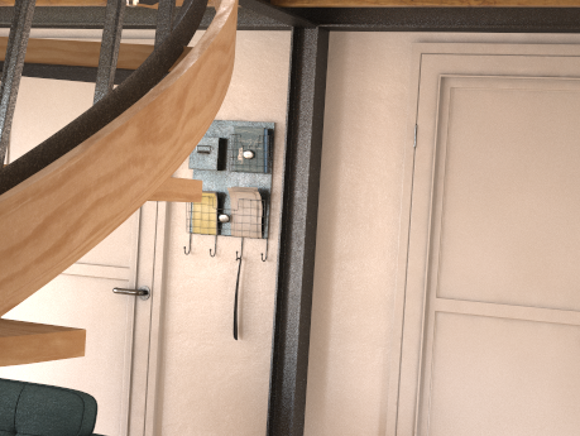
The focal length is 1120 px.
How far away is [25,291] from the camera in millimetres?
1507

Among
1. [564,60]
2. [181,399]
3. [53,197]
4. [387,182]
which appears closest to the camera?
[53,197]

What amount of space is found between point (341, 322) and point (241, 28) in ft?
4.93

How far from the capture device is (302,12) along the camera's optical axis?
5.21 m

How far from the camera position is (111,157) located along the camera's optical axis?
1632 millimetres

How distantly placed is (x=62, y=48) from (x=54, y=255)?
582 millimetres

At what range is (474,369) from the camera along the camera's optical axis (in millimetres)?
5025

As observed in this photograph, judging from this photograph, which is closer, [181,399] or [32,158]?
[32,158]

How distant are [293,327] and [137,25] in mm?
1702

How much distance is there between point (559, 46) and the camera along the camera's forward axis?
4.86m

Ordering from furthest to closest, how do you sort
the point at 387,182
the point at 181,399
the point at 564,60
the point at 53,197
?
the point at 181,399 > the point at 387,182 > the point at 564,60 > the point at 53,197

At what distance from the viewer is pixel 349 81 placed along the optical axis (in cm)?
532

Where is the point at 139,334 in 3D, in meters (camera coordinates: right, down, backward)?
(-0.76, 0.59, -5.77)

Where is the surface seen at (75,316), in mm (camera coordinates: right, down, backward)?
(-1116, 517, -5969)

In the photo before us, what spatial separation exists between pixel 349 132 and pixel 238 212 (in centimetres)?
69

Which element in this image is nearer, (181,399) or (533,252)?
(533,252)

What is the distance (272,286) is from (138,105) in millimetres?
3813

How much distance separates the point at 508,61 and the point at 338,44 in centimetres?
85

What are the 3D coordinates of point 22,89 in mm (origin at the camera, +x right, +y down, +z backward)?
(-1414, -682, -6126)

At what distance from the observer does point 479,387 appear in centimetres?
501

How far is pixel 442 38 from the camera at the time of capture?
16.8 feet

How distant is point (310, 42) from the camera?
5318 millimetres

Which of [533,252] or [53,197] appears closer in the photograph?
[53,197]
